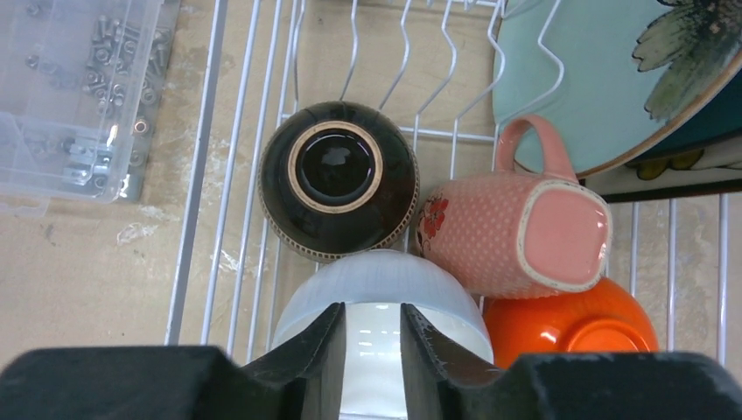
Would the salmon-pink mug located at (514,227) mostly fit inside a crop of the image's right half?
yes
If the camera pans right, will the salmon-pink mug drift toward the middle of the frame?
yes
